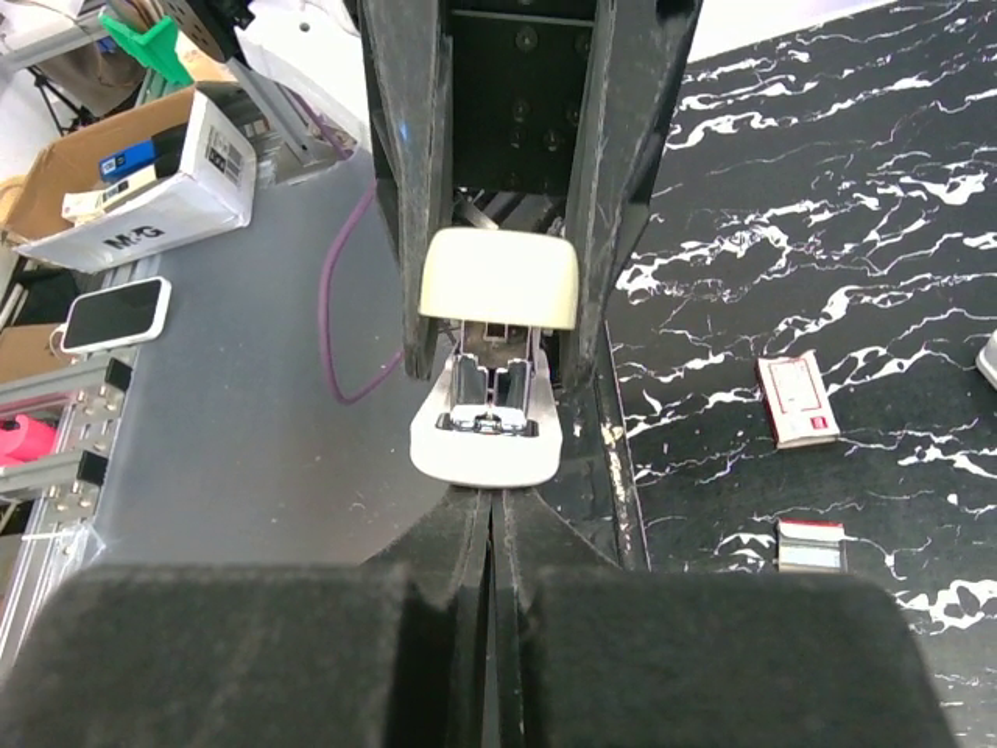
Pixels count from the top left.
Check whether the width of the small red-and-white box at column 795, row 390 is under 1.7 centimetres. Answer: No.
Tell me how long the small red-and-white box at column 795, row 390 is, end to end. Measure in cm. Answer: I make the small red-and-white box at column 795, row 390 about 6.6 centimetres.
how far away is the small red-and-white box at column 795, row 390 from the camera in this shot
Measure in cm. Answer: About 43.4 centimetres from the camera.
